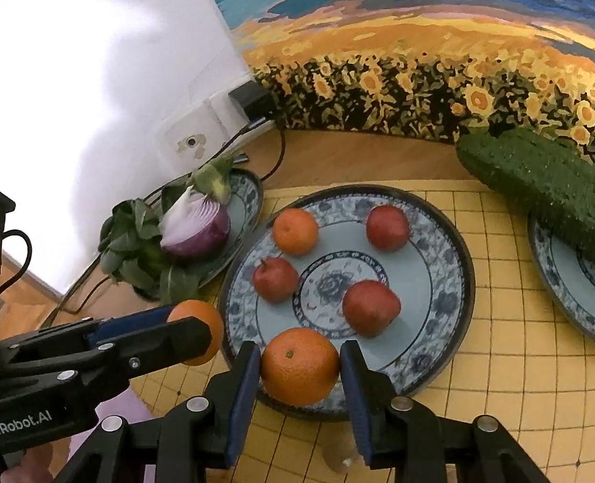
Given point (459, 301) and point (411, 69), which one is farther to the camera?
point (411, 69)

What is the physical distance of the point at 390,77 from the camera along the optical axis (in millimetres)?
244

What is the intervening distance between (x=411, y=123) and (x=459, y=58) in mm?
97

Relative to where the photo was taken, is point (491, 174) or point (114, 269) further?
point (114, 269)

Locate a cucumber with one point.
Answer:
(575, 206)

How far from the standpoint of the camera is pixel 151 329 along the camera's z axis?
0.109 m

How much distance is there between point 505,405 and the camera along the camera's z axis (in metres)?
0.110

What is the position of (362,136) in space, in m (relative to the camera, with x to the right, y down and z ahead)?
(0.075, -0.125, 0.320)

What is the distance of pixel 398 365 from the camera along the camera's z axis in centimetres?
14.5

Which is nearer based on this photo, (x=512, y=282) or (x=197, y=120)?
(x=512, y=282)

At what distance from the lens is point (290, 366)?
0.106 m

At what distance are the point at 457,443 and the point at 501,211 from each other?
0.192 metres

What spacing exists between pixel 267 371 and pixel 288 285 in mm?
88

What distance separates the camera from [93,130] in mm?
305

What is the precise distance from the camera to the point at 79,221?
1.192 feet

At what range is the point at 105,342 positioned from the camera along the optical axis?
9.6 centimetres

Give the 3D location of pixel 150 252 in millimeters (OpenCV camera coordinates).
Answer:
(-132, 7, 237)

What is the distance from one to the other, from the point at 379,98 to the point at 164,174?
0.310 metres
